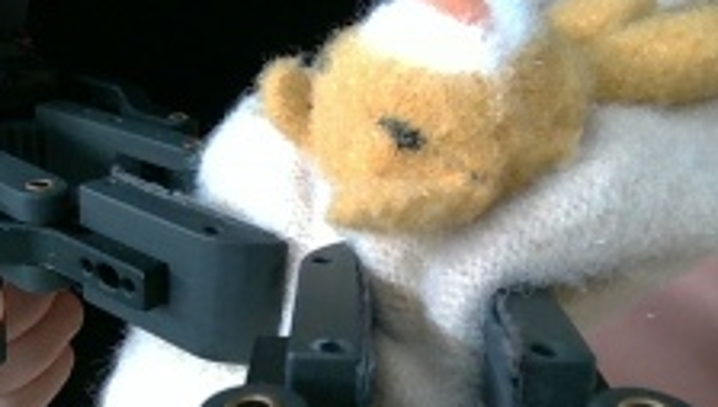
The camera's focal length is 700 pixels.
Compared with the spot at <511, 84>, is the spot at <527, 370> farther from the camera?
No.

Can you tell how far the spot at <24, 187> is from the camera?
About 12.4 centimetres.

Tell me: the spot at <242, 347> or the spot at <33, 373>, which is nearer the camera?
The spot at <242, 347>.

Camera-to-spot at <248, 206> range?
About 13.2 centimetres.

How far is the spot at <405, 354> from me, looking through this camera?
About 9.2 centimetres.

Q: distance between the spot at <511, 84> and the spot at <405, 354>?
About 4.0 centimetres.

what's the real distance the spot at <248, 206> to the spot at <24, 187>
About 4.0 centimetres.

